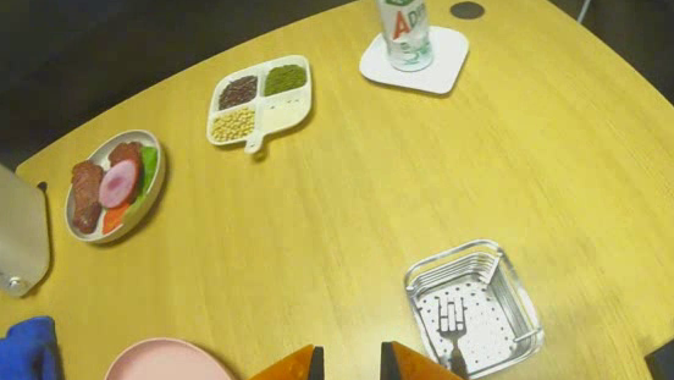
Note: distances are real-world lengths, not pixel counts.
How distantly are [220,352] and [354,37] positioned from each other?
1.922 ft

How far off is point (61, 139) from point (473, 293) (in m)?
0.903

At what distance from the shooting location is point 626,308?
0.922 feet

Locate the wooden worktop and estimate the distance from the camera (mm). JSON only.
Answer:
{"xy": [342, 227], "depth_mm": 428}

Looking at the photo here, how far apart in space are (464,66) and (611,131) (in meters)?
0.234

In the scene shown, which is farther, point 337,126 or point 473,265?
point 337,126

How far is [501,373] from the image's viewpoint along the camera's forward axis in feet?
0.948

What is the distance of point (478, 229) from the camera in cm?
38.0

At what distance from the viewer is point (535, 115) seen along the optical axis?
1.473ft

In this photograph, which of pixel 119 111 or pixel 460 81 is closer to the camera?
pixel 460 81

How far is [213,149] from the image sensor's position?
0.569 metres

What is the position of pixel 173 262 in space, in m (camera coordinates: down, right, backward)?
(0.102, -0.204, -0.463)

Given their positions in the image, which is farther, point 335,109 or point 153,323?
point 335,109

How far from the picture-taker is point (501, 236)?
0.368 metres

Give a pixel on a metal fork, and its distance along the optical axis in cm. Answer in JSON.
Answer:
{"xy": [453, 328], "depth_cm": 31.9}

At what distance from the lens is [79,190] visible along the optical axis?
1.805 ft

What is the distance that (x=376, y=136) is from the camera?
1.628 ft

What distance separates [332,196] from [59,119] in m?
0.696

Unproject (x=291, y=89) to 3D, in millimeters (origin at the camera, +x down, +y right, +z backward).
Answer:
(-170, -69, -575)
